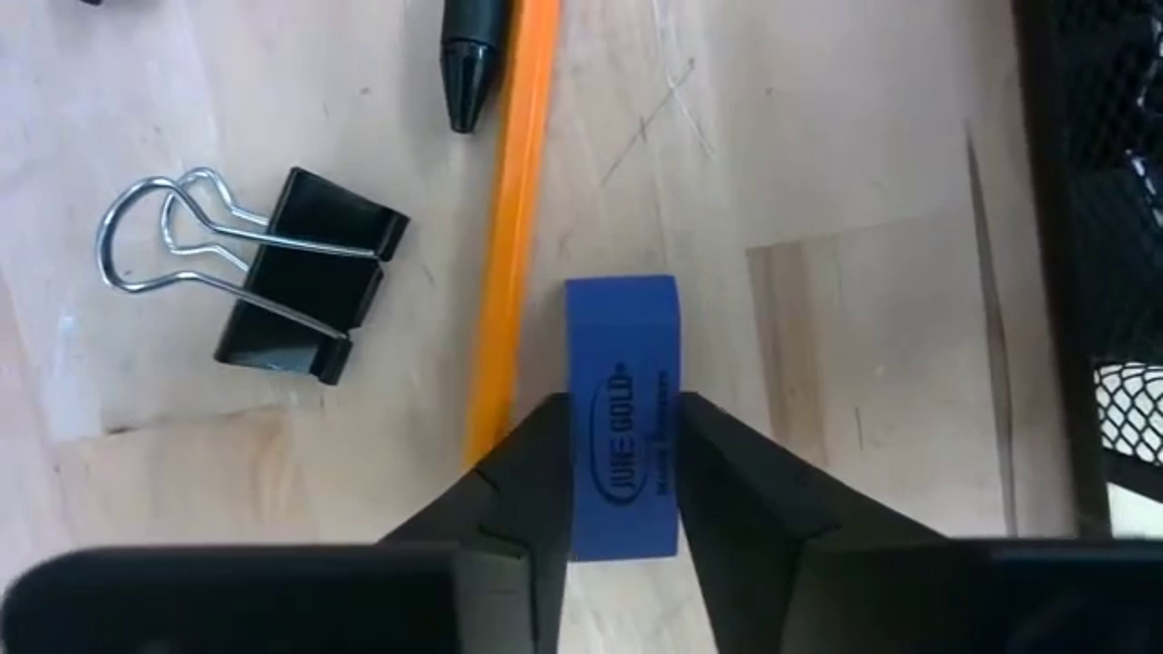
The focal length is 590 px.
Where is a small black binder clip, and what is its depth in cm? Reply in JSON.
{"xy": [329, 235], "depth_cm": 9.3}
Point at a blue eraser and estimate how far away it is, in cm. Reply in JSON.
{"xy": [620, 307], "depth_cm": 9.1}
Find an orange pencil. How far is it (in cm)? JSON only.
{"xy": [527, 108], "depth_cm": 9.3}
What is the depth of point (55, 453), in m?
0.099
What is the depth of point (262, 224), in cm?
9.6
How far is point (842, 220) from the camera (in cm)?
10.1
